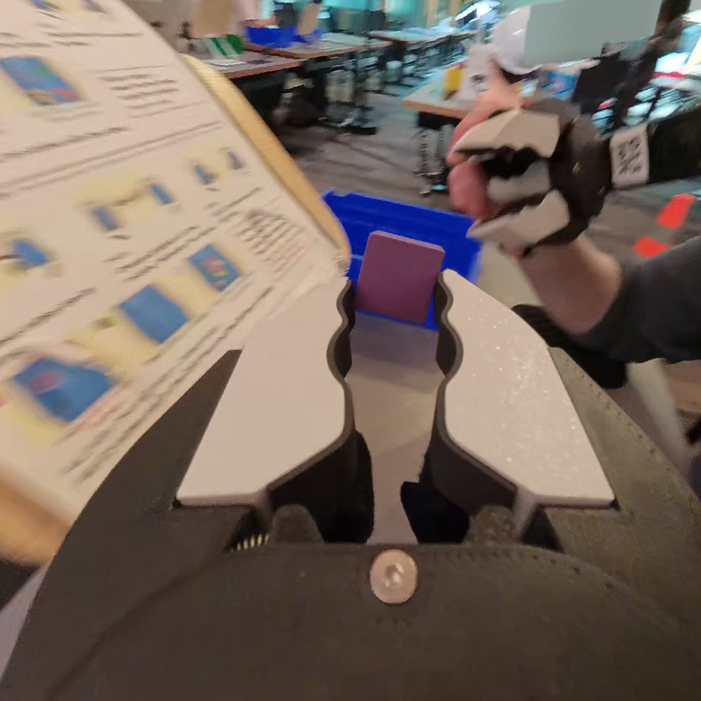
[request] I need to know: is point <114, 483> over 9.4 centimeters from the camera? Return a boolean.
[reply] false
